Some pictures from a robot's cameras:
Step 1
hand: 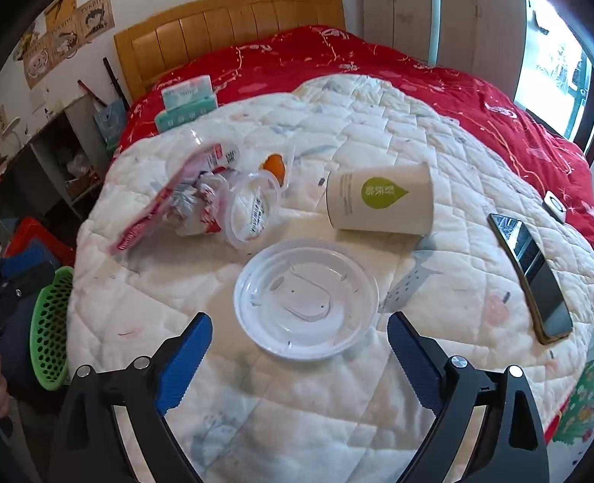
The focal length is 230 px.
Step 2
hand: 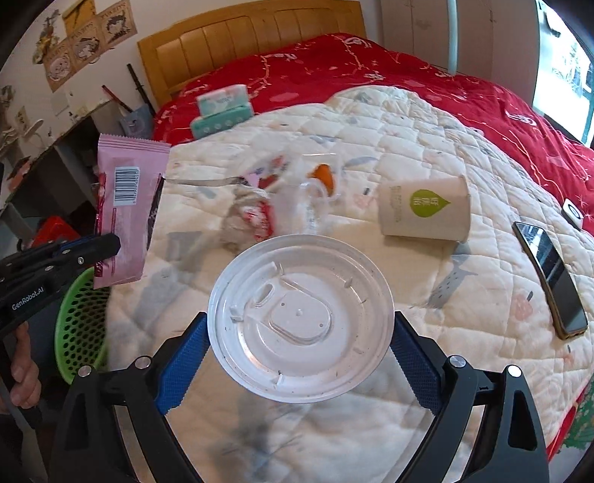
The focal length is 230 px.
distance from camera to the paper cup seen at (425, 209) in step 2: 17 cm
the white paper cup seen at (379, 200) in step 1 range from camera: 16 cm
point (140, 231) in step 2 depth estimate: 16 cm
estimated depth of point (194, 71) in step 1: 95 cm
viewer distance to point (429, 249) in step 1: 18 cm
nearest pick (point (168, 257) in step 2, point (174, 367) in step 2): point (174, 367) in step 2
